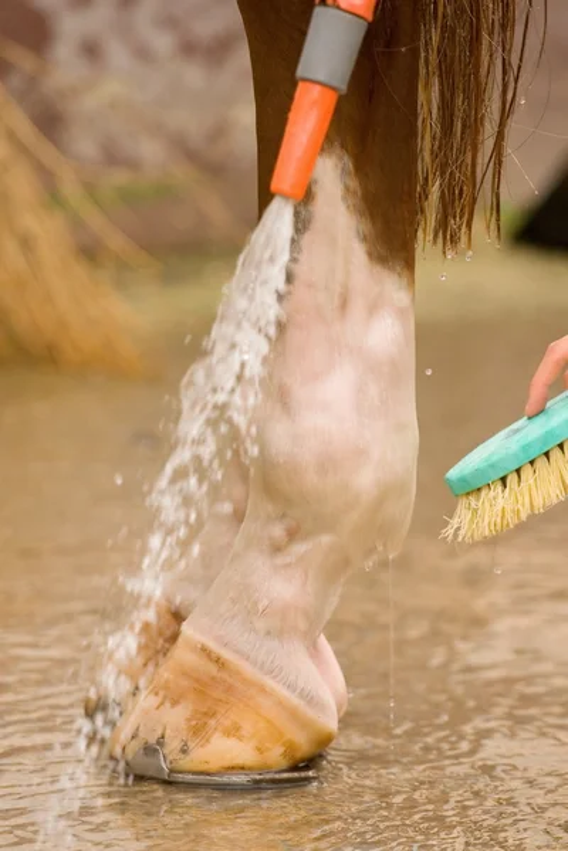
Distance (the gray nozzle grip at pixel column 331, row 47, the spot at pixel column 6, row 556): 3.3 feet.
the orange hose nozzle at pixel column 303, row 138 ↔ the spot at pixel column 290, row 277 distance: 0.6 feet.
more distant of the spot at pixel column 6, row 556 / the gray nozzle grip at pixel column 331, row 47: The spot at pixel column 6, row 556.
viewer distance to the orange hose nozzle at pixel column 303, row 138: 6.1 feet.
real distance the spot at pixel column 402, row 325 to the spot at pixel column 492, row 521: 0.5 feet.
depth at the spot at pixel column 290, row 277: 6.6 feet.
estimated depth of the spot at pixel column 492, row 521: 6.5 feet.
